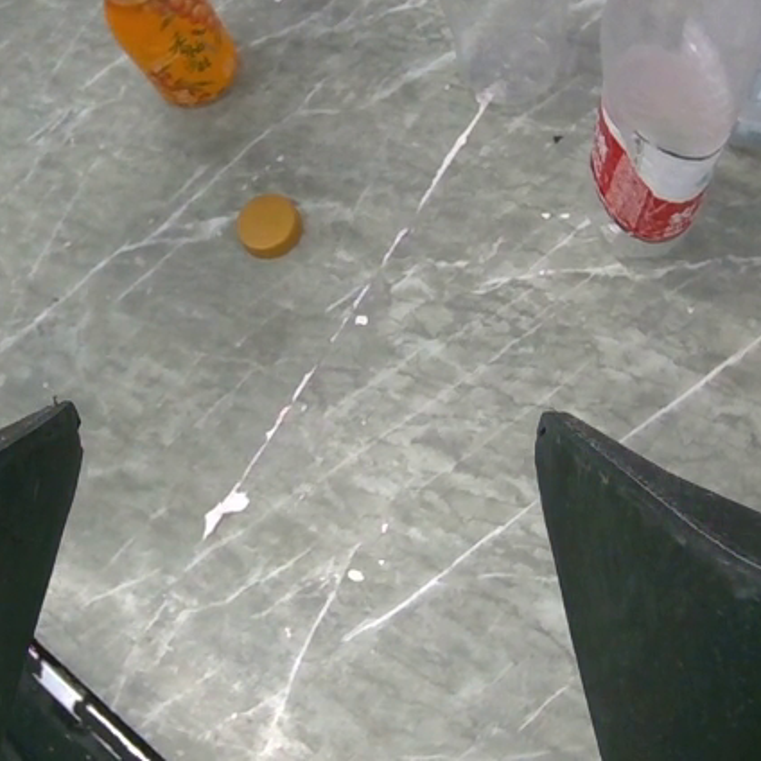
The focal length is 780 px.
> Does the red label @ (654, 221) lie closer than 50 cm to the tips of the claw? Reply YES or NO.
YES
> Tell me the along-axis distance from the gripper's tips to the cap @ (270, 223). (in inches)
11.0 in
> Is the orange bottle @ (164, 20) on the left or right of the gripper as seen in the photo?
left
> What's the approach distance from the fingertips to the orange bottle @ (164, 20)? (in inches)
14.3 in
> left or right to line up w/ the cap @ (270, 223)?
left
